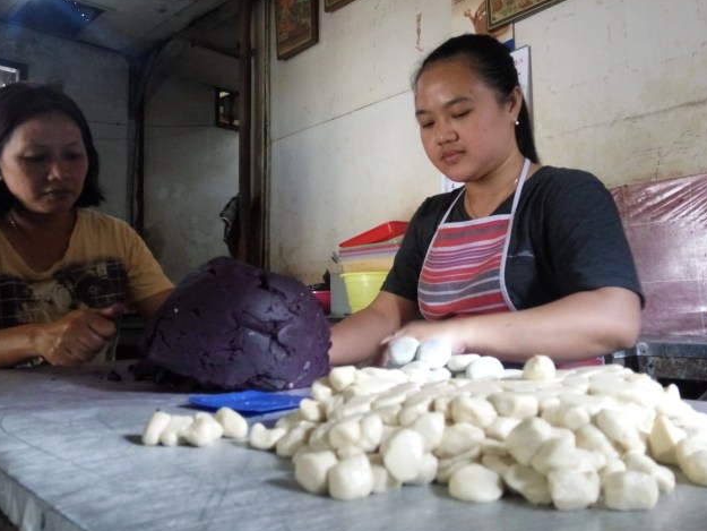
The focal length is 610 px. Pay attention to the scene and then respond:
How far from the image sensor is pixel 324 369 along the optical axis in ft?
3.78

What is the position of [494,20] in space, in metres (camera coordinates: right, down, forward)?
(0.65, -1.12, 2.76)

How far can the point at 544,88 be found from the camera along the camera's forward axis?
260 centimetres

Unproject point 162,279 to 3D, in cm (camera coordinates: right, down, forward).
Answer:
(-64, 5, 204)

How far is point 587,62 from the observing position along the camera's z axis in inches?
96.3

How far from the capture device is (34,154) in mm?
1714

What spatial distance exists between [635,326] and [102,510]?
1004 millimetres

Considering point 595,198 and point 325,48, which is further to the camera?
point 325,48

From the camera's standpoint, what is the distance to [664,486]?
1.69ft

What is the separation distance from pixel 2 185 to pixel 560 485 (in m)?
1.83

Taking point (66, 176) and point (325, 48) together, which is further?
point (325, 48)

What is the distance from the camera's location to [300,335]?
1.08m

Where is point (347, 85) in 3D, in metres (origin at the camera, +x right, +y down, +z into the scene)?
(-0.03, -1.09, 3.66)

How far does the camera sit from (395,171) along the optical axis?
3323mm

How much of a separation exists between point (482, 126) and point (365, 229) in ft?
6.83

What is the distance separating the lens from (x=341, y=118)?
3702 mm

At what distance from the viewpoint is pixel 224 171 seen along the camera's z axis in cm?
613

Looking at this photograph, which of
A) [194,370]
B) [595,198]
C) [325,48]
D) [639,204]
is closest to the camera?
[194,370]

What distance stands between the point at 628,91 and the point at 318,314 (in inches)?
70.4

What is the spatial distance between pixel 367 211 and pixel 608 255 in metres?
2.37

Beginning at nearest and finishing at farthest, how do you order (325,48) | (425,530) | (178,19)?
(425,530)
(325,48)
(178,19)

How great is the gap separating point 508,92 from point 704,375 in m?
0.99

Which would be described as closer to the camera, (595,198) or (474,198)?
(595,198)
